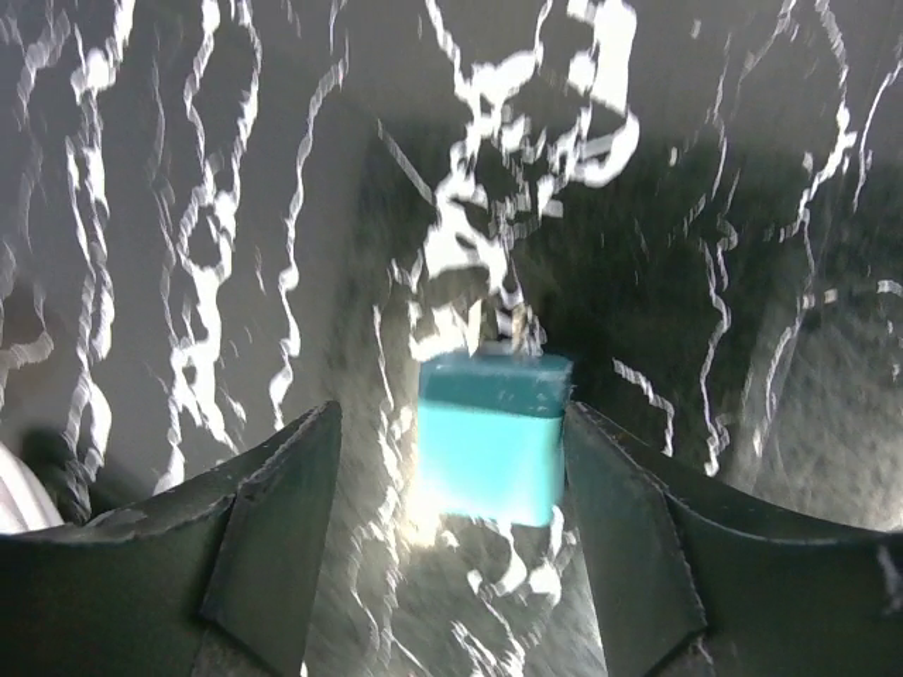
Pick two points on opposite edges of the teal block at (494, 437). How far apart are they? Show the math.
Actual size: about 3.9 cm
Edges: (419, 433), (560, 441)
Size in the image = sqrt((560 - 419)^2 + (441 - 433)^2) = 141 px
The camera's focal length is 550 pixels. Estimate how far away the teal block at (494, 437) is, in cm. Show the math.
Depth = focal length * actual size / size in the image = 550 * 3.9 / 141 = 15.2 cm
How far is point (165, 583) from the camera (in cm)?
6.1
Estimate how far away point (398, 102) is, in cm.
17.8
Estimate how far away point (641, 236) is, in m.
0.160
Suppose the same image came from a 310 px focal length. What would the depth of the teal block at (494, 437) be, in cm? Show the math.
Depth = focal length * actual size / size in the image = 310 * 3.9 / 141 = 8.6 cm
